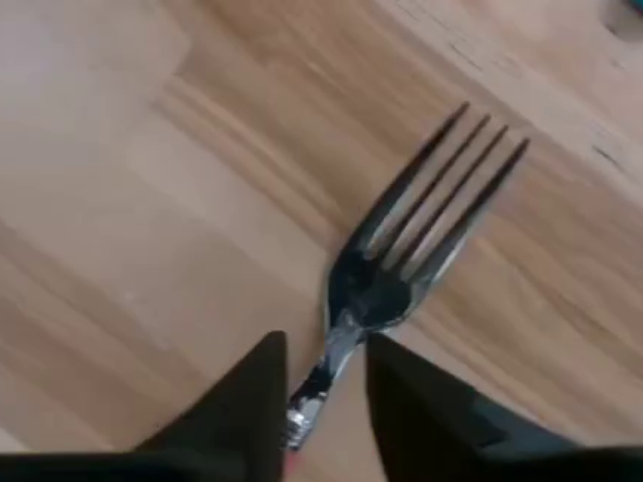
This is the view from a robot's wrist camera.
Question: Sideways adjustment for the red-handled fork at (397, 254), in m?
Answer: 0.021 right

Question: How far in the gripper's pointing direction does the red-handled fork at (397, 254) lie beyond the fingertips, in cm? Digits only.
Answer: 3.2

